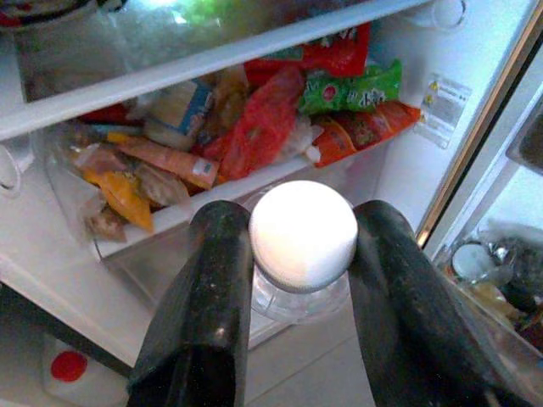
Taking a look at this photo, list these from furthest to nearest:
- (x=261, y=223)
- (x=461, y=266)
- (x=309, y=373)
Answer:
(x=309, y=373) → (x=461, y=266) → (x=261, y=223)

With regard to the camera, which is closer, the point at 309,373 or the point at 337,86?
the point at 337,86

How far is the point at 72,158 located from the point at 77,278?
16.1 cm

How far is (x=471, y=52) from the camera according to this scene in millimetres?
484

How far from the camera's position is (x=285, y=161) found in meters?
0.55

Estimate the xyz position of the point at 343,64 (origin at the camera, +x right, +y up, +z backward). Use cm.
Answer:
(10.1, 19.9, -50.5)

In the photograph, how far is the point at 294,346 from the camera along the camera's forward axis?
0.77 m

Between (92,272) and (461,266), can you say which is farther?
(461,266)

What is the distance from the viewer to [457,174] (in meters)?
0.59

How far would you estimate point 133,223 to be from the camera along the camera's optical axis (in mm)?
501

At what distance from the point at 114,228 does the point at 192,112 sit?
0.674 ft

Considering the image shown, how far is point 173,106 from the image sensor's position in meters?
0.51

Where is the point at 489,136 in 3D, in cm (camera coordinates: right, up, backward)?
(32.5, 9.5, -51.7)

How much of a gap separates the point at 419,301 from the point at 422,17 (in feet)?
1.88

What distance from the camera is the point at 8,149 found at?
328 mm

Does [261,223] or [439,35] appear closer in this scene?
[261,223]

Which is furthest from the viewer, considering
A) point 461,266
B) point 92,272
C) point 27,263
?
point 461,266

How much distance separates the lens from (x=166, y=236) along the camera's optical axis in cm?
54.4

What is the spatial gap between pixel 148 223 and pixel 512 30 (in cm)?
55.3

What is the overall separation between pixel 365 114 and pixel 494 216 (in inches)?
10.83

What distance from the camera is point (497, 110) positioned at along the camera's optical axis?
494mm

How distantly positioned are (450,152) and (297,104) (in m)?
0.28

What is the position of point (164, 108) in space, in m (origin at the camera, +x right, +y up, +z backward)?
(-0.164, 0.136, -0.513)
